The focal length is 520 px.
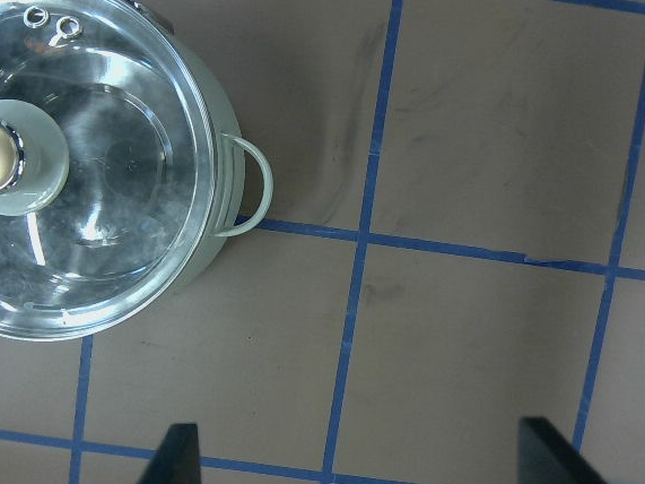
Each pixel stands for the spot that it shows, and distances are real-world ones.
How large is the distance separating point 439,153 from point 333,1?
0.164 meters

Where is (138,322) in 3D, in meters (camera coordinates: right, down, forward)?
(-0.173, 0.076, 0.491)

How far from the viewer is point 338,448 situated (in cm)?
50.5

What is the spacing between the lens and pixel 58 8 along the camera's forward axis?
0.345 metres

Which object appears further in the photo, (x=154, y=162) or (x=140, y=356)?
(x=140, y=356)

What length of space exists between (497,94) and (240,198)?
0.251 meters

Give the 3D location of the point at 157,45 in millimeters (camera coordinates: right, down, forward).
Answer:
(-107, -128, 337)

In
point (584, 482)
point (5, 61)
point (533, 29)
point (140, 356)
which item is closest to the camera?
point (584, 482)

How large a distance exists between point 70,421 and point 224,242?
0.243 meters

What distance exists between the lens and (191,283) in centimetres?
48.6

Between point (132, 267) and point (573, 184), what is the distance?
387mm

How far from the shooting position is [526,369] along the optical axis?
1.633ft

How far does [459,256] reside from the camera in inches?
19.11

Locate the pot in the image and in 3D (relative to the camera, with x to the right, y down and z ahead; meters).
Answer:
(224, 181), at (-0.067, -0.042, 0.357)

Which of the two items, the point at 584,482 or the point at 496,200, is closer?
the point at 584,482

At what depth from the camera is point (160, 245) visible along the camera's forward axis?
1.243ft

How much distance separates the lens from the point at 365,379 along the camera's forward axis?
49.8 cm

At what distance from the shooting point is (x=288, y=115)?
0.470m
